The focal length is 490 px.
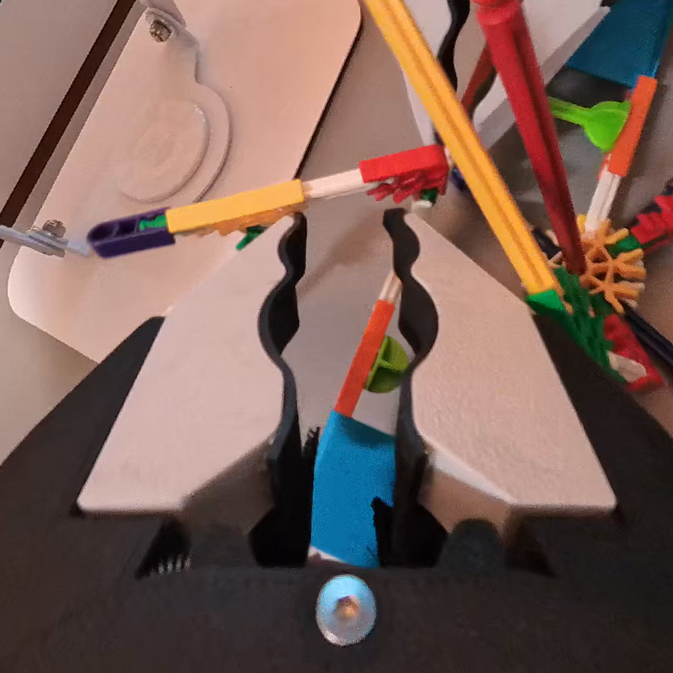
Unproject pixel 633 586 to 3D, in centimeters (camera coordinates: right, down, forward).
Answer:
(3.3, 2.7, 5.8)

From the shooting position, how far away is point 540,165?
10.4 centimetres

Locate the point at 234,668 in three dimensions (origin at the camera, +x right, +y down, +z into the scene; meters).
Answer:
(-0.009, 0.030, 0.051)

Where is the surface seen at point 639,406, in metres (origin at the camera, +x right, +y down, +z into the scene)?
(0.047, 0.010, 0.076)

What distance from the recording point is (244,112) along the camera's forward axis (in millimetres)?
246

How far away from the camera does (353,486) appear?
14.9 centimetres

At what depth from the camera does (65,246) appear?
0.852ft

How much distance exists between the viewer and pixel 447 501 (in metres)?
0.073

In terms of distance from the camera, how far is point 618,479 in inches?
2.66

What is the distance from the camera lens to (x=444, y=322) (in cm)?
9.1

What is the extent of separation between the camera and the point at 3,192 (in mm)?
328

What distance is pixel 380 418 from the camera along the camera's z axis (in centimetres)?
19.2
